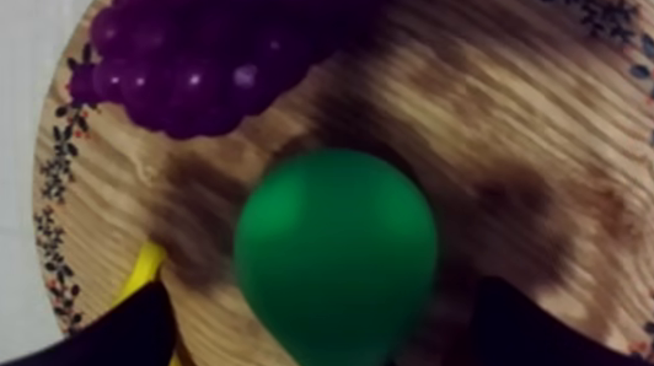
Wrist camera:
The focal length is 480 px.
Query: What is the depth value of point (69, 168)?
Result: 19.6 centimeters
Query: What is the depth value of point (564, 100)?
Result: 14.4 centimeters
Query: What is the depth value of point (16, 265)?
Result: 22.8 centimeters
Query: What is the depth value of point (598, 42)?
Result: 13.5 centimeters
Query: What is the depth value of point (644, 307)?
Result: 14.5 centimeters
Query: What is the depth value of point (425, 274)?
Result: 12.8 centimeters
